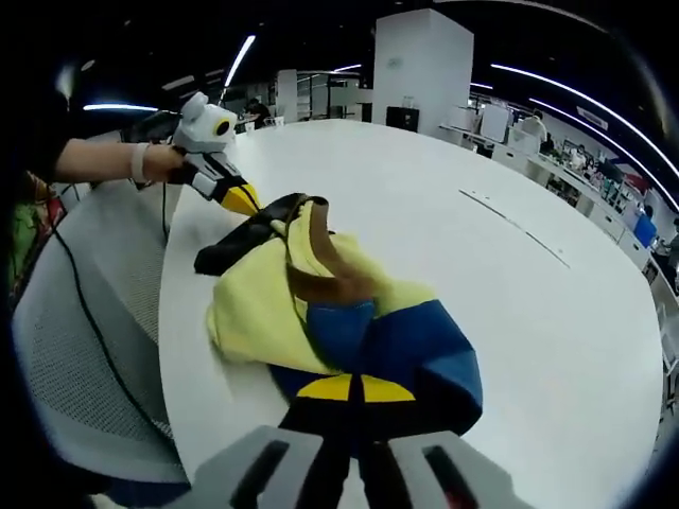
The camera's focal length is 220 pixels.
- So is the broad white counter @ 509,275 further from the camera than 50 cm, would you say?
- No.
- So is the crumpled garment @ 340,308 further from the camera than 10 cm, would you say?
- Yes.
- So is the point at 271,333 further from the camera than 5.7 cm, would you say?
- Yes.
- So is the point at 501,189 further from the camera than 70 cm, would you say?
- No.
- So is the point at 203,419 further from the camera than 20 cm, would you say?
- No.
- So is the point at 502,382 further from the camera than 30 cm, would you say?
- No.
